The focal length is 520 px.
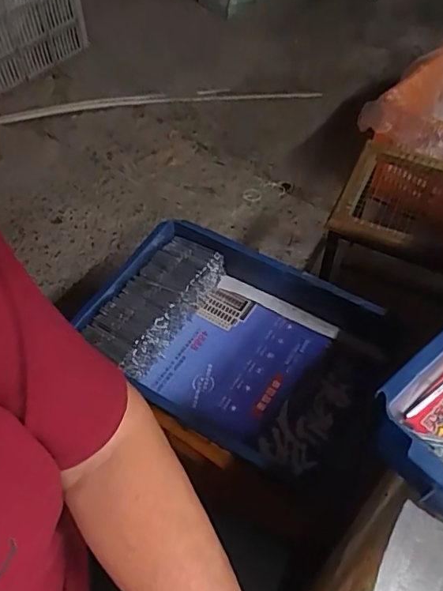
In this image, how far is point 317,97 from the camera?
1447 millimetres

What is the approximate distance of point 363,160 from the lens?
90.1 centimetres

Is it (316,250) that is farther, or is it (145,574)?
(316,250)

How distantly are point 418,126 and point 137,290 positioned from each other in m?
0.663

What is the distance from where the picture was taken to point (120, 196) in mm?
1266

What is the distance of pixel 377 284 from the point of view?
105.8 centimetres

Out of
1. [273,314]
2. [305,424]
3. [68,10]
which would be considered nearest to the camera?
[305,424]

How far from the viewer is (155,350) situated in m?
0.744

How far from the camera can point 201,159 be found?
1335 mm

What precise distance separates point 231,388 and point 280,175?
70.2 centimetres

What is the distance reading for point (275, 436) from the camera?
70.8 centimetres

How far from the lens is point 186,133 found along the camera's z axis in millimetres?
1329

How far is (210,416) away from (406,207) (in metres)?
0.752

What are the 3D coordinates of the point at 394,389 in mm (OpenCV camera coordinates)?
(124, 68, 370)

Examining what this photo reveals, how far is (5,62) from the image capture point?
131.2cm

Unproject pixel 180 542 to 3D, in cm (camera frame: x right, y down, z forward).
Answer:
(-2.4, 14.5, 29.9)

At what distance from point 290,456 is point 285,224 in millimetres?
674

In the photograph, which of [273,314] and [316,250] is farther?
[316,250]

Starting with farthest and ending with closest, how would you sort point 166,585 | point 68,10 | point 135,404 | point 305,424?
point 68,10 → point 305,424 → point 135,404 → point 166,585

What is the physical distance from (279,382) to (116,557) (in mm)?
467

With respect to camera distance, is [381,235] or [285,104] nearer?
[381,235]

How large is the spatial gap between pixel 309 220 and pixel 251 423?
687 millimetres

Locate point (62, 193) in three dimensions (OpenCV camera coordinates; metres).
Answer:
(-0.396, -0.253, 1.283)
